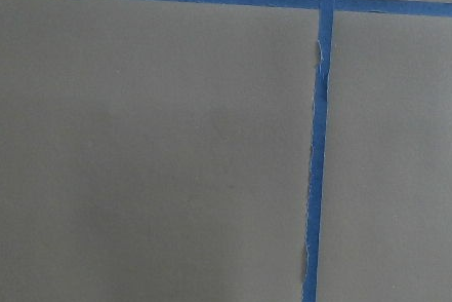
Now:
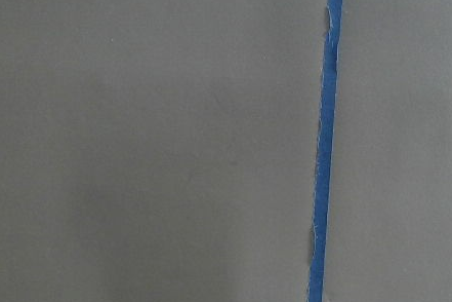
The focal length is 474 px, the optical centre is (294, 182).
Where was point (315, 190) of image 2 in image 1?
[307, 211]
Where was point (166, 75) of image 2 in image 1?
[167, 104]
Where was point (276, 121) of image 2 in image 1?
[270, 147]
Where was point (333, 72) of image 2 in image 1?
[324, 101]
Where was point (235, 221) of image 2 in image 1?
[231, 241]
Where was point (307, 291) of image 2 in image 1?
out of view
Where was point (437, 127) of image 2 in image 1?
[421, 152]
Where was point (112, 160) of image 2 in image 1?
[115, 184]
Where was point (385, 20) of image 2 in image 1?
[372, 53]
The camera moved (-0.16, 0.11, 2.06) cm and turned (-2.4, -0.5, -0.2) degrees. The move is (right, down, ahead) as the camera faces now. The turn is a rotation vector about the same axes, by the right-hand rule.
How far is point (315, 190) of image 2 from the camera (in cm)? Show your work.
Same point in image 1: (307, 211)
Lens distortion: small
Corrected for the turn = (307, 211) rotated by (2.4, 0.5, 0.2) degrees = (311, 191)
Shift in x = 311 - 315 = -4 px, too small to triangulate
Depth ~ 33.3 cm
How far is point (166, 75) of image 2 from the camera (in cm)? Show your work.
Same point in image 1: (167, 104)
Lens distortion: small
Corrected for the turn = (167, 104) rotated by (2.4, 0.5, 0.2) degrees = (171, 83)
Shift in y = 83 - 75 = 8 px, too small to triangulate
Depth ~ 32.6 cm
